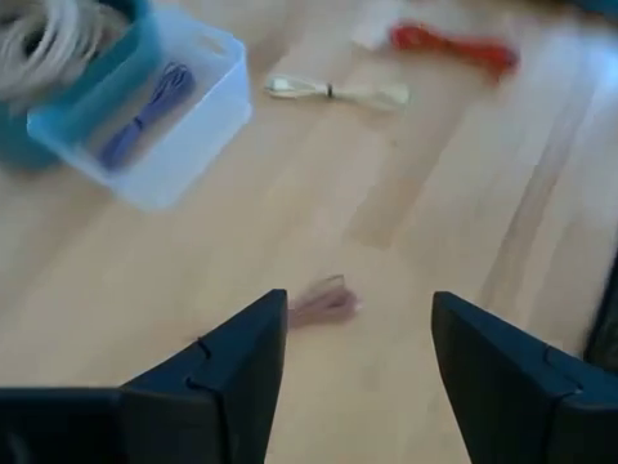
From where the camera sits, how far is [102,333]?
1.269ft

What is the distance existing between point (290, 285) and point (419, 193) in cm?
16.4

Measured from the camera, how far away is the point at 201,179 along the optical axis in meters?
0.455

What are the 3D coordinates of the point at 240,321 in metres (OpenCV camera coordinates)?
(-0.014, 0.018, 0.085)

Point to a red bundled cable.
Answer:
(452, 48)

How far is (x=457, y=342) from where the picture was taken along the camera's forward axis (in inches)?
3.46

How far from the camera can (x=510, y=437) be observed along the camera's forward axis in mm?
69

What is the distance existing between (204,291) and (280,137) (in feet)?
0.634

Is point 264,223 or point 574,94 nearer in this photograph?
point 264,223

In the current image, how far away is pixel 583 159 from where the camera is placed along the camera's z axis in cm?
44.0

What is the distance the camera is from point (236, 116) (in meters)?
0.471

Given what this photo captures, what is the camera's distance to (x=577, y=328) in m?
0.364

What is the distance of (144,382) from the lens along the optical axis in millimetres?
62

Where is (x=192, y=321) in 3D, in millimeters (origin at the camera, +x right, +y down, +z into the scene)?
(-108, 83, 387)

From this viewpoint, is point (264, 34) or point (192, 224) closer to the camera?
point (192, 224)

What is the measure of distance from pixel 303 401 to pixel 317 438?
3.1 centimetres

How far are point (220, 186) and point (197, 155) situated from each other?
0.130ft

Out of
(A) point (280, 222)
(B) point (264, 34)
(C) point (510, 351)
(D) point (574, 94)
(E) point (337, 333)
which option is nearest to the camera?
(C) point (510, 351)
